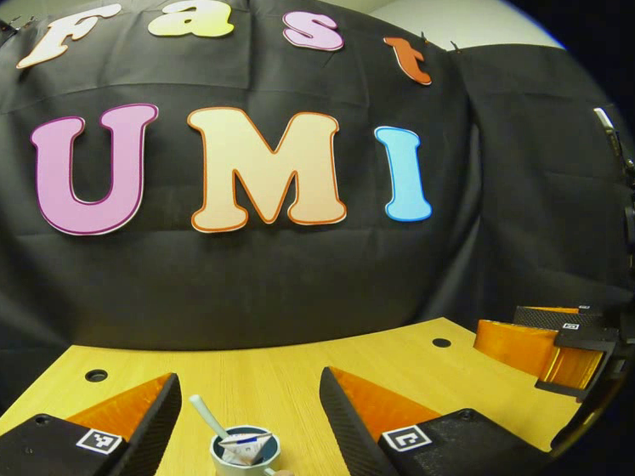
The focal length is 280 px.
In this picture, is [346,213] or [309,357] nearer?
[309,357]

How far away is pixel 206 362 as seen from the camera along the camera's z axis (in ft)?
1.59

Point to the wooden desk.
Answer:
[252, 371]

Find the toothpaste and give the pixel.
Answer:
(246,449)

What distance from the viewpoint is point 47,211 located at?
13.87 inches

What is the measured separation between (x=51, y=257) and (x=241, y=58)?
0.71 m

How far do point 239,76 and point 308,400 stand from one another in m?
0.79

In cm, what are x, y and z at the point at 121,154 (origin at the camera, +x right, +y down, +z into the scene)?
(-37.9, -20.5, 41.9)

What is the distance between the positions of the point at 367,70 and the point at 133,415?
3.064 ft

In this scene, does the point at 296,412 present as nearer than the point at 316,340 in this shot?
Yes

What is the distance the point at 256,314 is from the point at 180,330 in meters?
0.18

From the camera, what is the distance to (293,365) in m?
0.52

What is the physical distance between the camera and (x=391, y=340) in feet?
2.14

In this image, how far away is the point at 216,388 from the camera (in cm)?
39.8

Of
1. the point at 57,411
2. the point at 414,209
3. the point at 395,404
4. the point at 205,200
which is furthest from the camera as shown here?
the point at 414,209

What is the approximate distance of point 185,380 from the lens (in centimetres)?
41.1

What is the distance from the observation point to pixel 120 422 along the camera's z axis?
0.199 ft

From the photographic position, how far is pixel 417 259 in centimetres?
77.1

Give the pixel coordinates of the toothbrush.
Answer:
(207, 414)

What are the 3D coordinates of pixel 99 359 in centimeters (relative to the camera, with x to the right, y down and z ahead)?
(-47.2, 31.0, 40.2)
